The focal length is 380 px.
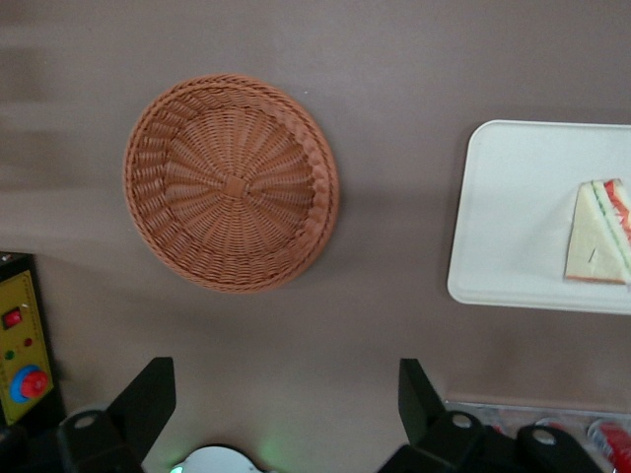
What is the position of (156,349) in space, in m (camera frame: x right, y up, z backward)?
(-0.280, -0.187, -0.659)

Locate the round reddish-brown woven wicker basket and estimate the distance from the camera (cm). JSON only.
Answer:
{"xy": [232, 183], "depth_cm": 54.5}

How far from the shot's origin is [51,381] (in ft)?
2.22

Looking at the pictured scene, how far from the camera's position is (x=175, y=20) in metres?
0.50

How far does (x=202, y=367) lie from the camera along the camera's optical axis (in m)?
0.66

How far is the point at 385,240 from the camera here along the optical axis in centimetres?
56.6

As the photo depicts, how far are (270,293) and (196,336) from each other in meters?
0.16

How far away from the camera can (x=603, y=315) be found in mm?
571

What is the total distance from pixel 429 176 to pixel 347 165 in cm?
11.5

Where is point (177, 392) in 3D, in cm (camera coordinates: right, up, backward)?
(-25.2, -27.2, -68.4)

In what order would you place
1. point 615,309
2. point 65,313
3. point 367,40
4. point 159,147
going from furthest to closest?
point 65,313
point 615,309
point 159,147
point 367,40

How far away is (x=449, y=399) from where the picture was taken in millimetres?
640

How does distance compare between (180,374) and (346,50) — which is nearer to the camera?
(346,50)

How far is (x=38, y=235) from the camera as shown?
61.2 centimetres

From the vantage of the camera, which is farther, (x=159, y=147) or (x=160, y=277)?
(x=160, y=277)

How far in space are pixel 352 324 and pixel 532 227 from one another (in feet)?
0.99

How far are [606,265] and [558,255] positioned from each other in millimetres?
70

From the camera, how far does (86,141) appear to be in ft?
1.83
